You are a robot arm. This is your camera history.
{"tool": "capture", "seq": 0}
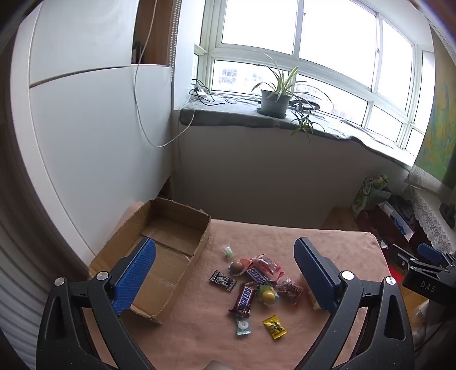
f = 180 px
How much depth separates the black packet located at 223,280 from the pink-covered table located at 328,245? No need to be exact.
The offset in depth of the pink-covered table located at 328,245 relative to the black packet located at 223,280 is 9 centimetres.

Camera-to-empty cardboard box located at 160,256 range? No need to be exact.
Seen from the camera, the empty cardboard box located at 160,256 lies at a depth of 35 centimetres.

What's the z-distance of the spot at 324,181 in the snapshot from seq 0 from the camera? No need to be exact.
The depth of the spot at 324,181 in the snapshot from seq 0 is 83 centimetres.

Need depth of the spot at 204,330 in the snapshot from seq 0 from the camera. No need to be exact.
Looking through the camera, the spot at 204,330 in the snapshot from seq 0 is about 23 centimetres away.

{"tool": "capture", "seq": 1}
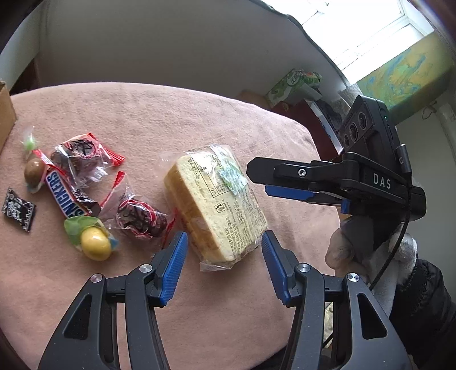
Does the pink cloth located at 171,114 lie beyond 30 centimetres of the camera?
no

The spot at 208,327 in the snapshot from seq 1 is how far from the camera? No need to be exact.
Looking through the camera, the spot at 208,327 in the snapshot from seq 1 is about 14 centimetres away.

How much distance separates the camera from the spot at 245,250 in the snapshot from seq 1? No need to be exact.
The spot at 245,250 in the snapshot from seq 1 has a depth from the camera of 15 centimetres.

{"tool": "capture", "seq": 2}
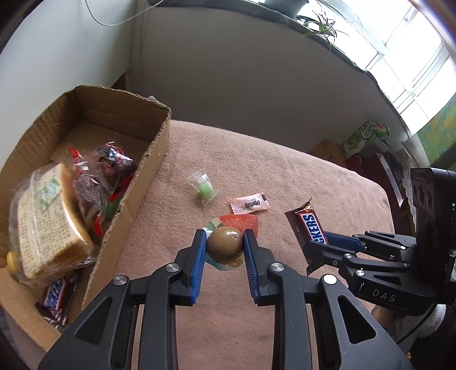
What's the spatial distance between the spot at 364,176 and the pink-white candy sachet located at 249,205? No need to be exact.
The direct distance between the spot at 364,176 and the pink-white candy sachet located at 249,205 works out to 81 centimetres.

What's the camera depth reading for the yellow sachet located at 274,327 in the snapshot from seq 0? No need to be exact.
From where the picture was taken, the yellow sachet located at 274,327 in the snapshot from seq 0 is about 23 centimetres away.

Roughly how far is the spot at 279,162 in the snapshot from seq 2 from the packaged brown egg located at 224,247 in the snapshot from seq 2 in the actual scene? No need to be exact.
The packaged brown egg located at 224,247 in the snapshot from seq 2 lies at a distance from the spot at 279,162 in the snapshot from seq 2 of about 19 centimetres.

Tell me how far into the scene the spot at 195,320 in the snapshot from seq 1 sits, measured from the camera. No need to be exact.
The depth at the spot at 195,320 in the snapshot from seq 1 is 13 centimetres.

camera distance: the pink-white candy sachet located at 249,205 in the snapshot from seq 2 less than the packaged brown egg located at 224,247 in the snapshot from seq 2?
no

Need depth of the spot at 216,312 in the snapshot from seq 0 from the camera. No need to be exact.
Seen from the camera, the spot at 216,312 in the snapshot from seq 0 lies at a depth of 26 centimetres.

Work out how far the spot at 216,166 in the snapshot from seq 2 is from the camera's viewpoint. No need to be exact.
Along the camera's viewing axis, the spot at 216,166 in the snapshot from seq 2 is 24 centimetres out.

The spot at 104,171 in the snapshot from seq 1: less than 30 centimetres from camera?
yes

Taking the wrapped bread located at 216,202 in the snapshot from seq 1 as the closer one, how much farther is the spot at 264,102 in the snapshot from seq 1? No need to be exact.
The spot at 264,102 in the snapshot from seq 1 sits deeper in the scene than the wrapped bread located at 216,202 in the snapshot from seq 1, by 67 centimetres.

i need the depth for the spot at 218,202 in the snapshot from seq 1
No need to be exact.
The depth at the spot at 218,202 in the snapshot from seq 1 is 15 centimetres.

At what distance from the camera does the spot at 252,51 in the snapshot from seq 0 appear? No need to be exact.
Relative to the camera, the spot at 252,51 in the snapshot from seq 0 sits at a depth of 106 centimetres.

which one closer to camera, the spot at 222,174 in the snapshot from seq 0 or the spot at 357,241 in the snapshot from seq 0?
Checking the spot at 222,174 in the snapshot from seq 0 against the spot at 357,241 in the snapshot from seq 0, the one with less depth is the spot at 357,241 in the snapshot from seq 0.

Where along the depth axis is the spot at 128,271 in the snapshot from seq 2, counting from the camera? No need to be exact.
The distance from the camera to the spot at 128,271 in the snapshot from seq 2 is 14 centimetres.

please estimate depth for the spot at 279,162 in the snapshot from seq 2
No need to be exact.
The distance between the lens and the spot at 279,162 in the snapshot from seq 2 is 26 centimetres.

